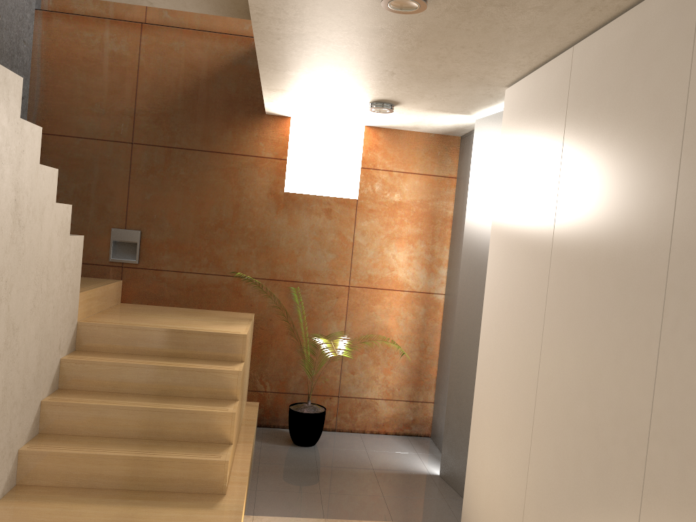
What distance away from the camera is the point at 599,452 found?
209 cm

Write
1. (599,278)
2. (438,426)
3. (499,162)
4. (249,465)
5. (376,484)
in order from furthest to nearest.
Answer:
(438,426), (376,484), (249,465), (499,162), (599,278)

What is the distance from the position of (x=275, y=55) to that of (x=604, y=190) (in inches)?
72.1

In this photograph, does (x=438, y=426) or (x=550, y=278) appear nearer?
(x=550, y=278)

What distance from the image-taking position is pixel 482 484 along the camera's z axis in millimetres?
3167

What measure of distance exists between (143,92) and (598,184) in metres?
3.66

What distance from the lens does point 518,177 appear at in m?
3.05

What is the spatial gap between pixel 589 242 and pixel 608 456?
772 millimetres

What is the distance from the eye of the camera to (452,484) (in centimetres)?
406

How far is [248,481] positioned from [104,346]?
123cm

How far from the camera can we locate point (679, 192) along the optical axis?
5.87ft

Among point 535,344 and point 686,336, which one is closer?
point 686,336

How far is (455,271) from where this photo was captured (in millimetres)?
4768

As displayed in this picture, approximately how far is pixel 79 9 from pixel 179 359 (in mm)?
2944

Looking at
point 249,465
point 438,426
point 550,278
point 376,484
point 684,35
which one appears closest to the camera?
point 684,35

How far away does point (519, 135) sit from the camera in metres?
3.09

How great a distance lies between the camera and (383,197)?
4937 mm

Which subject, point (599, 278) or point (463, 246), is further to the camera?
point (463, 246)

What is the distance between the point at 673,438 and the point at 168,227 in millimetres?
3921

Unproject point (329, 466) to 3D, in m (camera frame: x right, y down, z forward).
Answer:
(-0.13, 1.44, 4.22)

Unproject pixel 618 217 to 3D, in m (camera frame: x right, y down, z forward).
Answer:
(0.95, -0.15, 2.10)

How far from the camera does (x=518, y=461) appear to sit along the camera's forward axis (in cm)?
274

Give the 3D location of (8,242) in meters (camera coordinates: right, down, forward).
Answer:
(-1.53, -0.08, 2.72)
